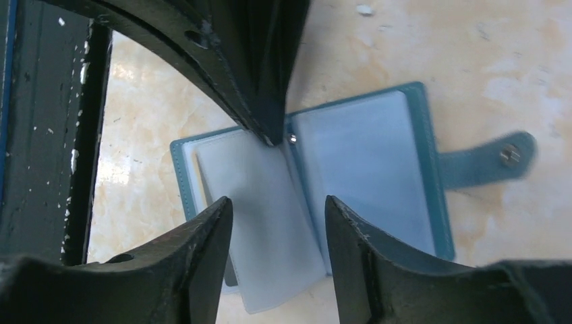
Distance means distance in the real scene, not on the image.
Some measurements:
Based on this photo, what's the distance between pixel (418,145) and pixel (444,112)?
0.024 meters
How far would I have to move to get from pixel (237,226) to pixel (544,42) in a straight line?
0.192 meters
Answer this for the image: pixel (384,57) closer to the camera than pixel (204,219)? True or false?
False
